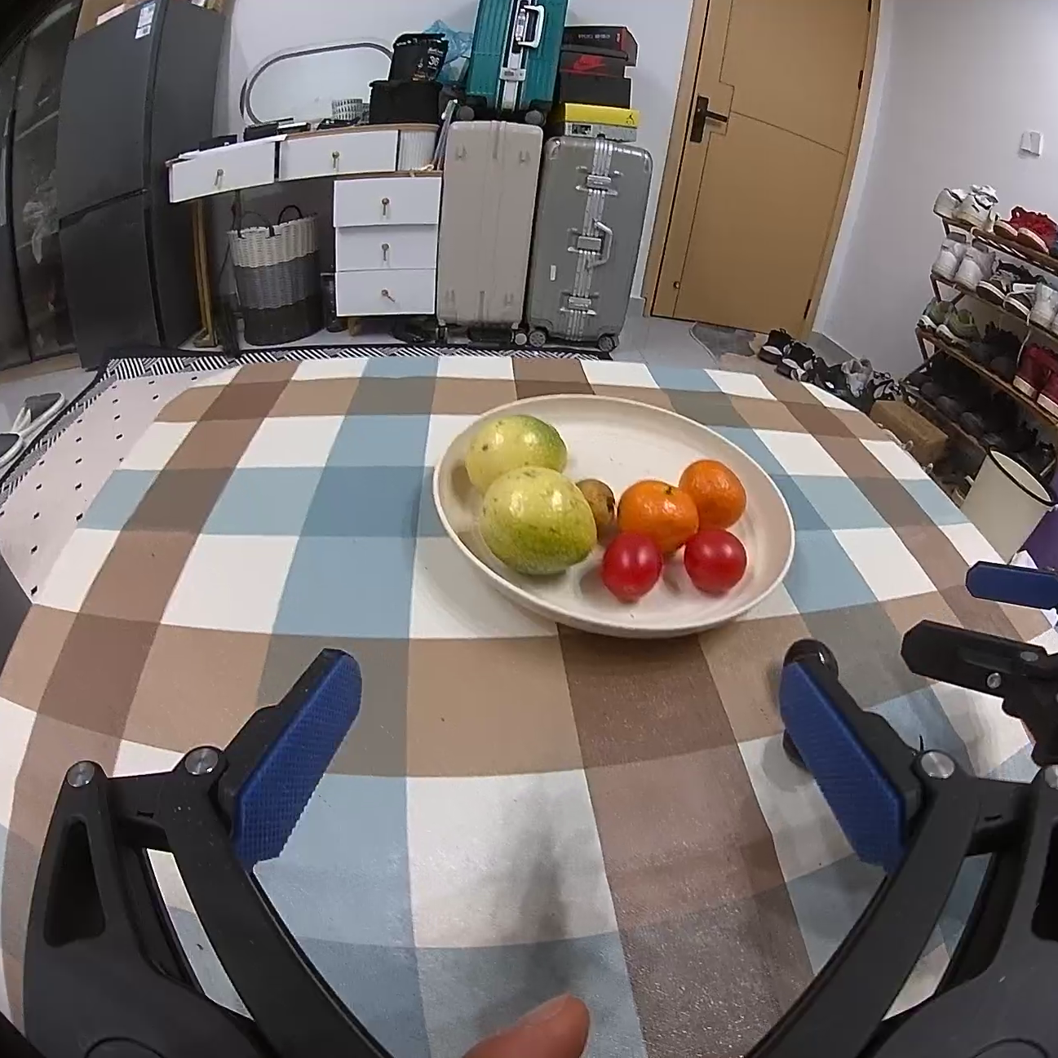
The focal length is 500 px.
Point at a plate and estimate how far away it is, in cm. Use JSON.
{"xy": [621, 440], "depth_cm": 39.8}
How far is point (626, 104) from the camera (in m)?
1.64
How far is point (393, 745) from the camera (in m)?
0.19
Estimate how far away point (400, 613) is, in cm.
25.1
